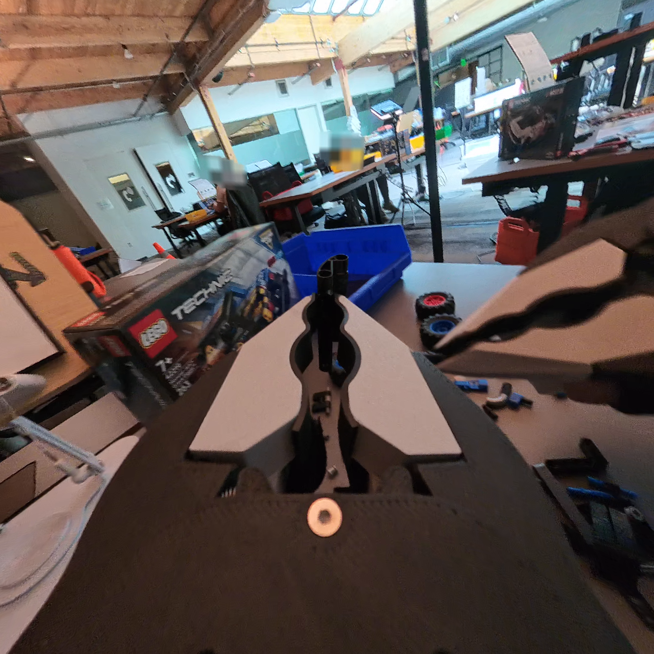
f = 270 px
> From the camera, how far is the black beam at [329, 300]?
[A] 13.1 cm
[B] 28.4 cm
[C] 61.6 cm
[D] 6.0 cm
[A]
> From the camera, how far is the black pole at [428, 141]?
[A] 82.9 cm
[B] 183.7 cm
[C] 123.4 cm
[C]
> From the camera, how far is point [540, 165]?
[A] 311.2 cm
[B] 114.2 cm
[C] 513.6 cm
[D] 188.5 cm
[B]
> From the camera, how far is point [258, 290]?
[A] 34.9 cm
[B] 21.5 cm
[A]
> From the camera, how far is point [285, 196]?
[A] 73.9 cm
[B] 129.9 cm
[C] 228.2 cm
[C]
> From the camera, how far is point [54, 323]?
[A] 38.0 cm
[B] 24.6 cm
[B]
